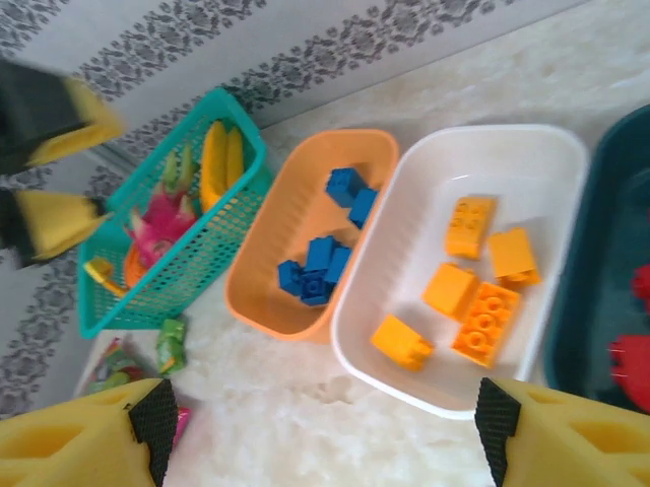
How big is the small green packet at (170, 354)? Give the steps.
Real size ≈ 7.5 cm
Endpoints: (170, 374), (172, 319)
Apparent size = √((172 - 170)² + (374 - 319)²) = 55 px
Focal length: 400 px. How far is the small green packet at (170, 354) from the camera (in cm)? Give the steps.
Depth = focal length × real size / apparent size = 400 × 7.5 / 55 = 54.5 cm
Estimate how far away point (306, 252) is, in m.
0.502
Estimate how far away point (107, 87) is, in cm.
66.8
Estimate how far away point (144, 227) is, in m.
0.553
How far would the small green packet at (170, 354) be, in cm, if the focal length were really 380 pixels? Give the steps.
Depth = focal length × real size / apparent size = 380 × 7.5 / 55 = 51.8 cm
